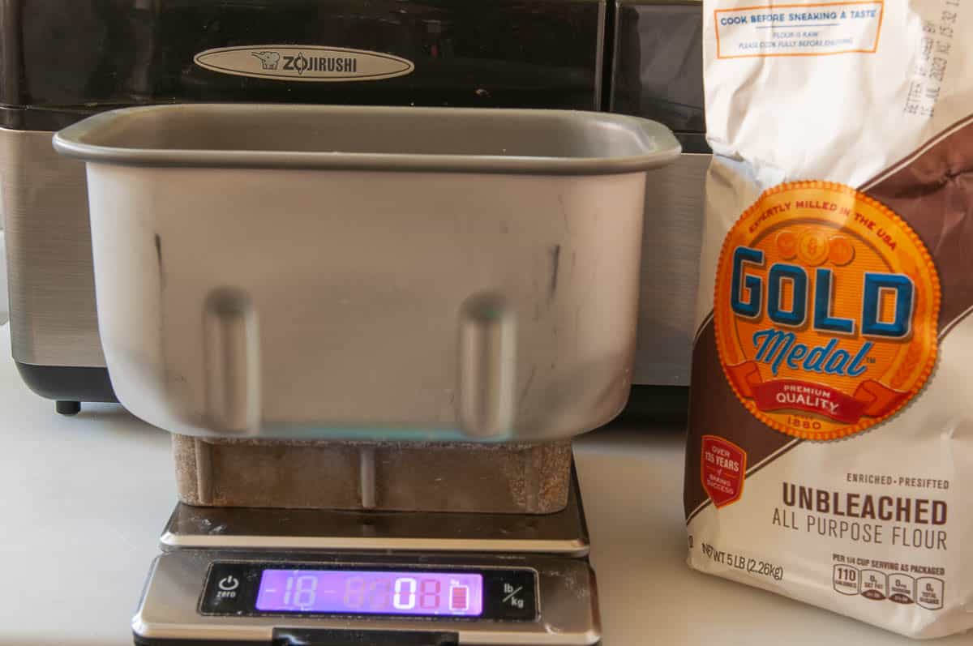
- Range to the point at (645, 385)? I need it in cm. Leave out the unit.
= 78.9
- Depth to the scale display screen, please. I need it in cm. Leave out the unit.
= 62.8
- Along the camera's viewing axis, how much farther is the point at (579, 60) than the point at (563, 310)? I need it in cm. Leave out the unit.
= 13.7
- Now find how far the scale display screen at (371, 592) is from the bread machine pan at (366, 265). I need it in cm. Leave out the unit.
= 13.1
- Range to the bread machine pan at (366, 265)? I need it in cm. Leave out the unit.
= 59.8
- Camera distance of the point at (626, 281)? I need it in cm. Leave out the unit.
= 62.4
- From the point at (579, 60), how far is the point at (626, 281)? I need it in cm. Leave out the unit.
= 16.0
